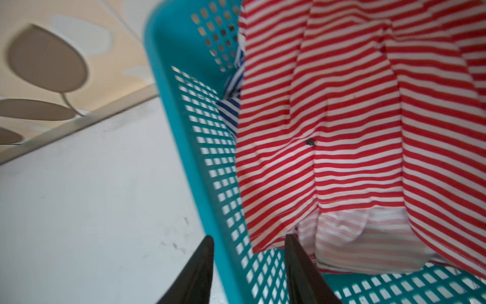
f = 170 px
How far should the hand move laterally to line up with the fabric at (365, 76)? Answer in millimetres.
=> right 103
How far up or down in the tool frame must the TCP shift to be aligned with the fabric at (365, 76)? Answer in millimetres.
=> up 73
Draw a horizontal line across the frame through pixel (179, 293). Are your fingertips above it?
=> yes
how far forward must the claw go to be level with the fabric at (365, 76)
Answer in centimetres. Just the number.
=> 9.4
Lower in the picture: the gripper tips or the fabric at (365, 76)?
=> the gripper tips
